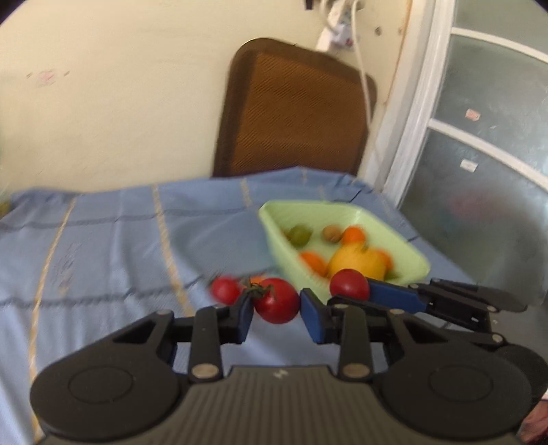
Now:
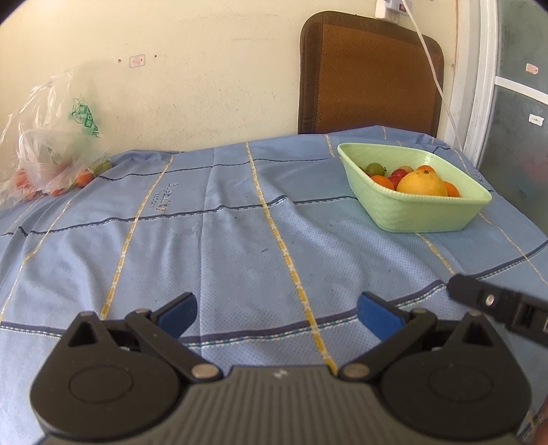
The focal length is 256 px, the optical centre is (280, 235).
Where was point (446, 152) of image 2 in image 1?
[369, 197]
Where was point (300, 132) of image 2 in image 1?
[214, 173]
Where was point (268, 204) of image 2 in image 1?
[184, 287]
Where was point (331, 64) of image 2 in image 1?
[259, 98]
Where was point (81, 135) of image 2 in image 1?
out of view
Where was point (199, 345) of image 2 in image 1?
out of view
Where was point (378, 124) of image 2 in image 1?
[299, 165]
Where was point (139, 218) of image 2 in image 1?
[41, 303]
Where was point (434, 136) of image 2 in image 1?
[355, 174]
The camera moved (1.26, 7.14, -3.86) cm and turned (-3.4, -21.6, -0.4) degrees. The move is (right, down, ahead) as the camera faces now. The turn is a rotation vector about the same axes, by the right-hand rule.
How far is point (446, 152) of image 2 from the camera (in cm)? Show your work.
In image 1: (369, 197)
Lens distortion: too large to triangulate
Estimated depth ≈ 47.0 cm
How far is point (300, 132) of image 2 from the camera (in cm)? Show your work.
In image 1: (214, 173)
Lens distortion: too large to triangulate
Estimated depth ≈ 50.4 cm
